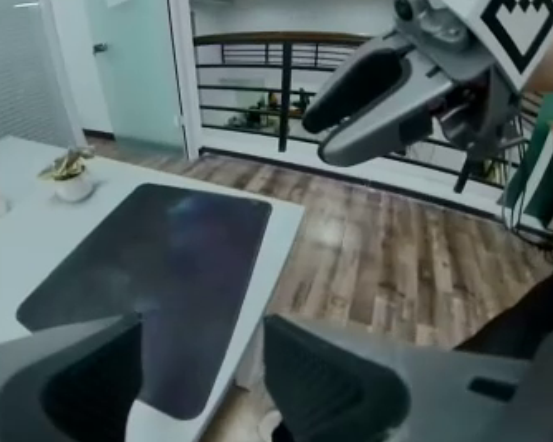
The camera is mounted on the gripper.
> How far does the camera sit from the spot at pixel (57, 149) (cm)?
43.6 cm
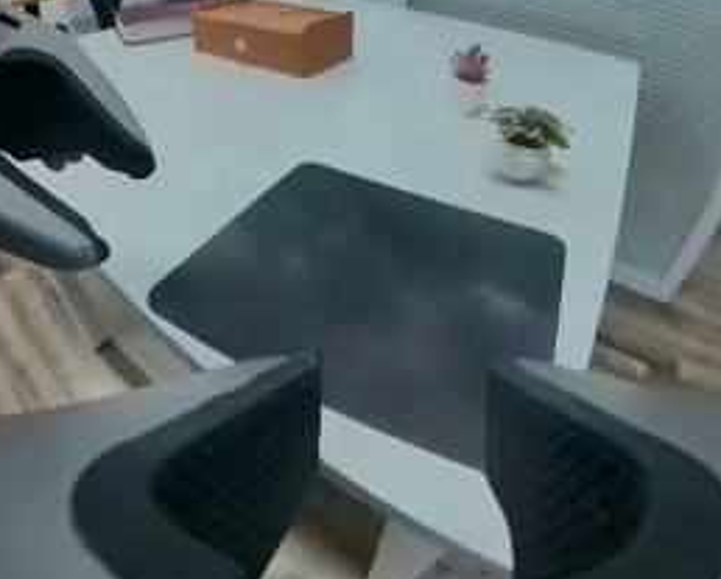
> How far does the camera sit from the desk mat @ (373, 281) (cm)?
30.5 cm
